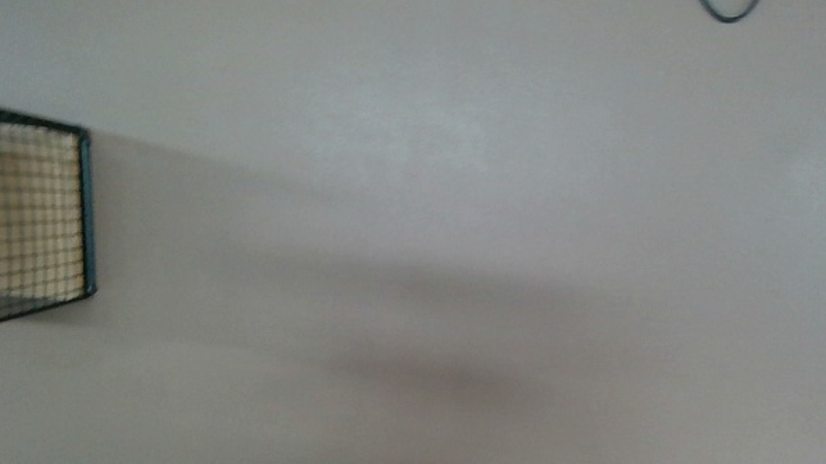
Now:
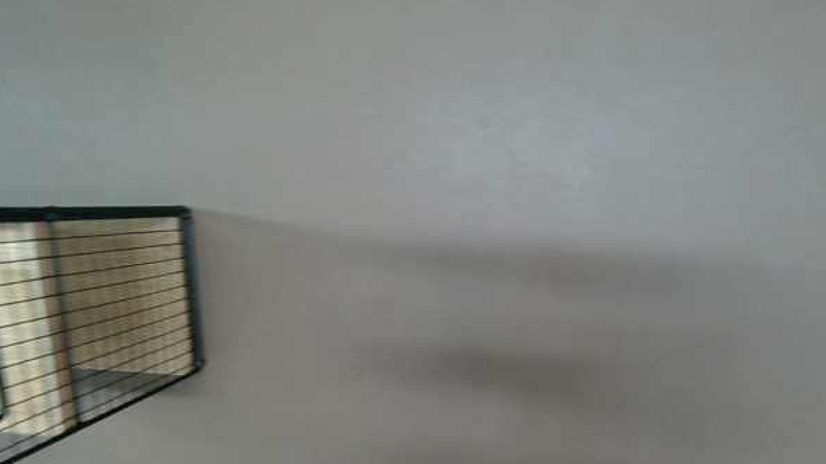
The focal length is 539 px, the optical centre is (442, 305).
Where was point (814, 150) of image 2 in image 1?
[650, 136]
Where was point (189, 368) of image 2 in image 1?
[78, 293]
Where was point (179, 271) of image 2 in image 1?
[75, 191]
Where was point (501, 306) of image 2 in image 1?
[396, 246]
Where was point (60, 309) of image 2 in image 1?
out of view
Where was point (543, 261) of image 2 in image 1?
[434, 209]
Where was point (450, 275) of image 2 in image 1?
[351, 215]
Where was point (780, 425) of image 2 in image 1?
[616, 359]
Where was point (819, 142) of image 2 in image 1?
[654, 130]
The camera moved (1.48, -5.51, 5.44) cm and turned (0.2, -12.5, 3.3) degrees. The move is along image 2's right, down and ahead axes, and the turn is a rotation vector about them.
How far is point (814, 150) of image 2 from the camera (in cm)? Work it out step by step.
In image 1: (650, 136)
Lens distortion: small
Corrected for the turn = (650, 136) rotated by (-0.2, 12.5, -3.3) degrees = (788, 102)
Parallax in y = 102 − 150 = -48 px
Pixels from centre = 102 − 305 = -203 px
Depth = (focal length × move down − pixels from centre × move ahead) ÷ parallax = (539 × (-5.51) − (-203) × 5.44) ÷ (-48) = (-2969.89 − (-1104.32)) ÷ (-48) = -1865.57 ÷ (-48) = 38.9 cm
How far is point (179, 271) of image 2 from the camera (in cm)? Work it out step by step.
In image 1: (75, 191)
Lens distortion: small
Corrected for the turn = (75, 191) rotated by (-0.2, 12.5, -3.3) degrees = (222, 221)
Parallax in y = 221 − 271 = -50 px
Pixels from centre = 221 − 305 = -84 px
Depth = (focal length × move down − pixels from centre × move ahead) ÷ parallax = (539 × (-5.51) − (-84) × 5.44) ÷ (-50) = (-2969.89 − (-456.96)) ÷ (-50) = -2512.93 ÷ (-50) = 50.3 cm
